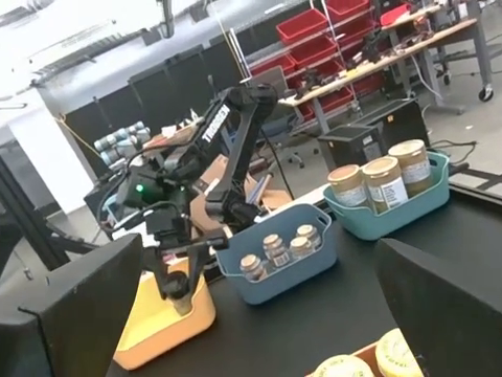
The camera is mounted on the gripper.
Query: In comparison with the yellow tray at (177, 329), is the tan-lidded jar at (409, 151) positioned left or right in the photo? Format: JSON
Result: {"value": "right"}
Query: To land on the tan-lidded jar, should the yellow tray at (177, 329) move up or down on screen? Format: JSON
Result: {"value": "up"}
Query: Given a maximum jaw aperture of 100 mm, is the tan-lidded jar narrow enough to be grasped between the jaws? Format: JSON
Result: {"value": true}
